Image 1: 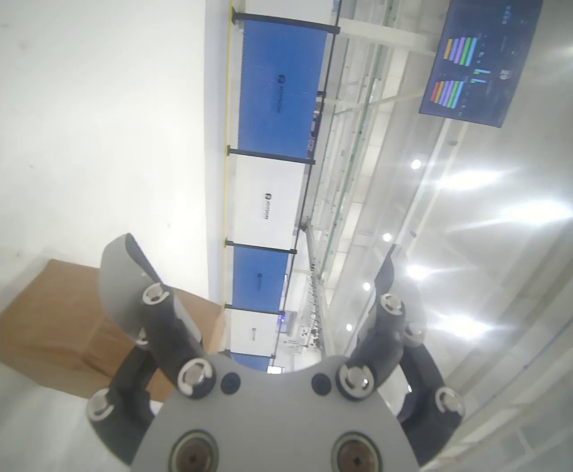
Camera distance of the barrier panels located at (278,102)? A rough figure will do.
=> Looks like 2.6 metres.
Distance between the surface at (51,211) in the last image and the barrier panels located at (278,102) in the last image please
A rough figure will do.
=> The distance is about 2.9 metres.
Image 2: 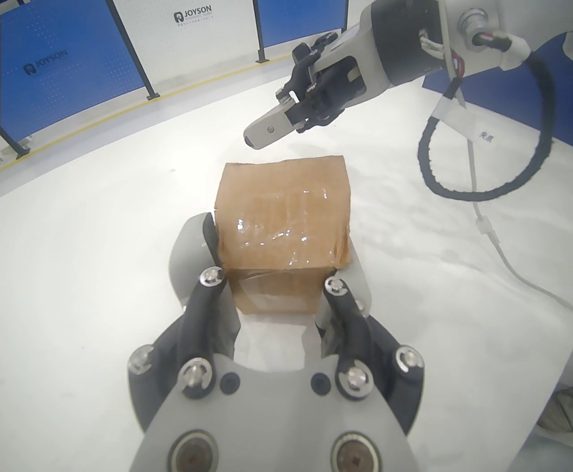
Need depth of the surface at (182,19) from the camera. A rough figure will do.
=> It's roughly 2.0 metres from the lens.
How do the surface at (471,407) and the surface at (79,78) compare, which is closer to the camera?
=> Should be the surface at (471,407).
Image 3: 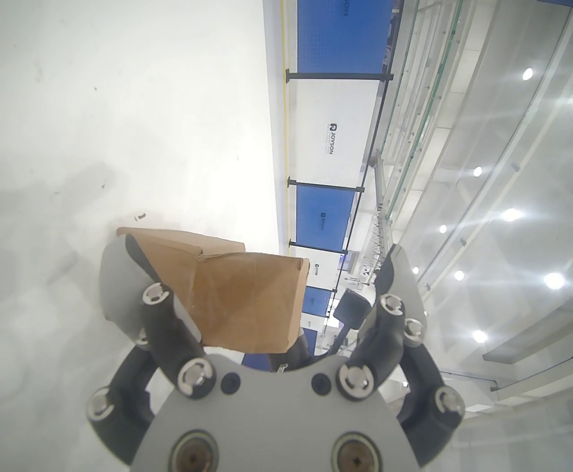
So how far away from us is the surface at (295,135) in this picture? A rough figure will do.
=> Close to 3.0 metres.
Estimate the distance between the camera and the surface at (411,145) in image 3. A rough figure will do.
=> Somewhere near 4.6 metres.
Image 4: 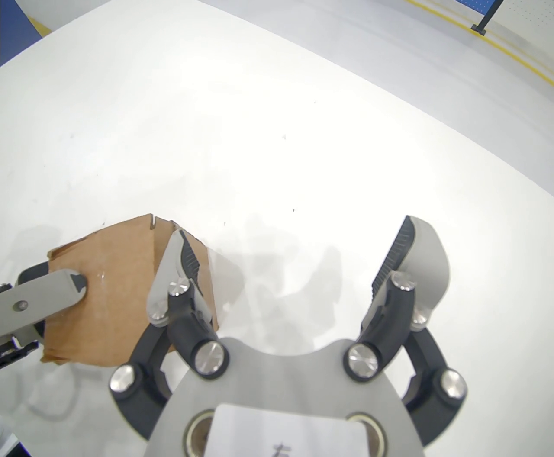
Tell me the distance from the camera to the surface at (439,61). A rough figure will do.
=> Estimated at 1.5 metres.
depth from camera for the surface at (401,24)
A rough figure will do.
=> I'd estimate 1.7 metres.
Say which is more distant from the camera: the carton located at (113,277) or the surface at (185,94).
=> That would be the surface at (185,94).
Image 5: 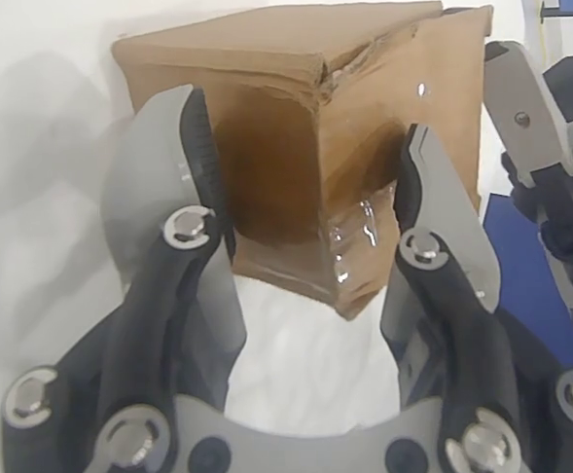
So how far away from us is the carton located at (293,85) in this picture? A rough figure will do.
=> About 0.1 metres.
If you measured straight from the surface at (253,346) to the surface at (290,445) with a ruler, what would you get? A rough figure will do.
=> 0.2 metres
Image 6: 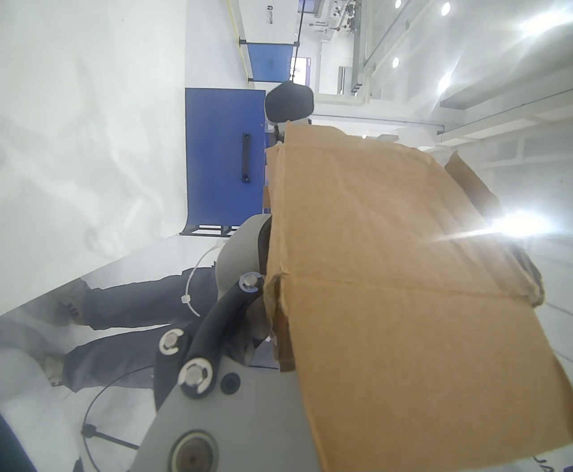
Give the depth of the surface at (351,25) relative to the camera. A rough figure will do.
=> The camera is 5.0 metres from the surface at (351,25).
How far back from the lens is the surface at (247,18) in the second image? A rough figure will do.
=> Around 2.3 metres.
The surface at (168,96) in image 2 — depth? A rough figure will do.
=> 2.4 metres.
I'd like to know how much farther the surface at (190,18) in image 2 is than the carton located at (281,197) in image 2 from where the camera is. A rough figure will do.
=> Around 1.9 metres, I think.
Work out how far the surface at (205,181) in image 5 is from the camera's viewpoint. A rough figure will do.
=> The depth is 0.1 metres.
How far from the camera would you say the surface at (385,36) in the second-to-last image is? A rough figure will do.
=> Around 0.1 metres.
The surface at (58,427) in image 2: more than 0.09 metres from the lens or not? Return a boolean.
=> True
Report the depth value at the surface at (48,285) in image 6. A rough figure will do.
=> 0.2 metres.
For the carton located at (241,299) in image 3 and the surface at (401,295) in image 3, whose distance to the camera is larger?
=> The carton located at (241,299) in image 3 is the more distant one.
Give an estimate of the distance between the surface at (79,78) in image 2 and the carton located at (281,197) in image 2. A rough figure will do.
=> 3.0 metres
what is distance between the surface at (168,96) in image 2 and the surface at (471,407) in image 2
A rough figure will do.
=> Best guess: 3.2 metres.
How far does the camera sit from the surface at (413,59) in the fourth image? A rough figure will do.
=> The camera is 1.5 metres from the surface at (413,59) in the fourth image.
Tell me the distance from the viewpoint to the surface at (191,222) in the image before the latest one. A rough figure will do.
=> It's roughly 0.1 metres from the lens.
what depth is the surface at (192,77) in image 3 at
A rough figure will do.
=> Depth: 0.2 metres.
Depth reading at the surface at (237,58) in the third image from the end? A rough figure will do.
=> Around 0.3 metres.
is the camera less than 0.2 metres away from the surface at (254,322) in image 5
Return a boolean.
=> False
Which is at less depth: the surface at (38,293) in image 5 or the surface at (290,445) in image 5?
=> That would be the surface at (290,445) in image 5.
